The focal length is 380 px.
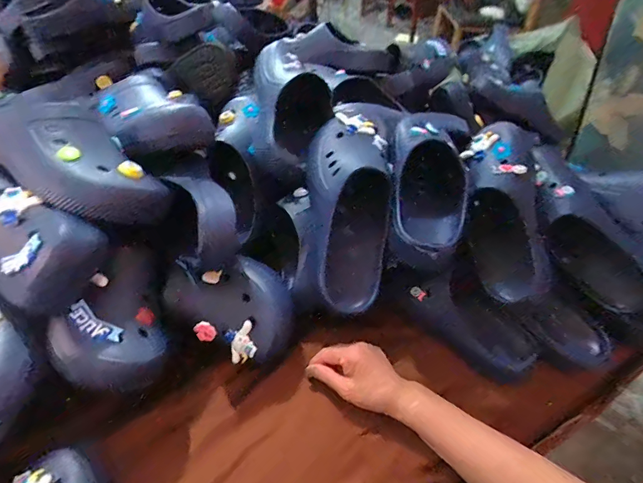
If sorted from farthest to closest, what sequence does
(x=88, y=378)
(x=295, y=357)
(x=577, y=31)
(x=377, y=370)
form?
(x=577, y=31), (x=295, y=357), (x=377, y=370), (x=88, y=378)

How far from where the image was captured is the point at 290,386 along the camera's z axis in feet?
1.592

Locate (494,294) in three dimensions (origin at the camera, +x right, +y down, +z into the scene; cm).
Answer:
(22.9, 7.0, 50.9)

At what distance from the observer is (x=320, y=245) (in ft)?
1.619

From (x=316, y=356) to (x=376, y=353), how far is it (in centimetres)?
7.5

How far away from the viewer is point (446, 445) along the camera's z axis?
42.3 cm

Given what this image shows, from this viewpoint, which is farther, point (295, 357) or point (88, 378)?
point (295, 357)

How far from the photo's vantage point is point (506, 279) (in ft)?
1.656

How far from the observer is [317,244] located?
49.6 cm

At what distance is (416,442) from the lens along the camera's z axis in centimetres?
44.5

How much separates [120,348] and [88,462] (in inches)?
5.00

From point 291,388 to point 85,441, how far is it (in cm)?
22.7

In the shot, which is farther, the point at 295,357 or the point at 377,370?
the point at 295,357

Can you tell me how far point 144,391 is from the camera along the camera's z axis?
17.83 inches

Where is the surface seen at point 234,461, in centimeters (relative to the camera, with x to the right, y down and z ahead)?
(-10.1, 25.6, 44.7)

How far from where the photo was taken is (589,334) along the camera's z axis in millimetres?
524

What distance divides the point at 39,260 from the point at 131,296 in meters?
0.100

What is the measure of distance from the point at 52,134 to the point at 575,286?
66.8 centimetres

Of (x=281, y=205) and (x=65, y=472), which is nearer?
(x=65, y=472)

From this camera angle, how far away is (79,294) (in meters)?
0.394

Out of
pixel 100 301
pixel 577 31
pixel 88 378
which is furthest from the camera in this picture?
pixel 577 31

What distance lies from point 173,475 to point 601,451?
1288 mm

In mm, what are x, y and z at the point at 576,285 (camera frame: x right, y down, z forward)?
(351, 60, 529)
